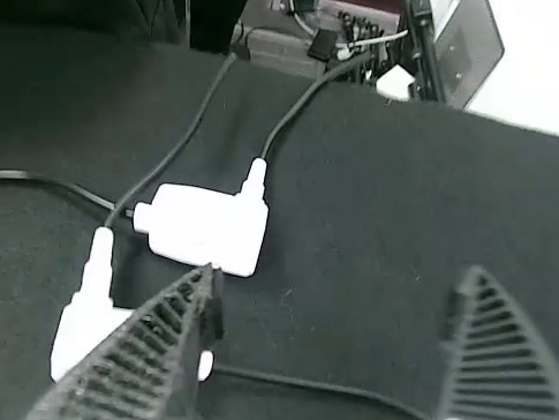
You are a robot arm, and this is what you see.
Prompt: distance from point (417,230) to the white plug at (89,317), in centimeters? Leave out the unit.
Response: 15.9

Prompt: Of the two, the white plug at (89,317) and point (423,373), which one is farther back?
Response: point (423,373)

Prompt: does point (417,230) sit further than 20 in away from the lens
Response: No.

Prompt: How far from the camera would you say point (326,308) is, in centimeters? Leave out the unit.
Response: 22.9

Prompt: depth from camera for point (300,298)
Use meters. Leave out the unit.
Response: 0.230

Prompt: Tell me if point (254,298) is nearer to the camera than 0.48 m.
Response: Yes.

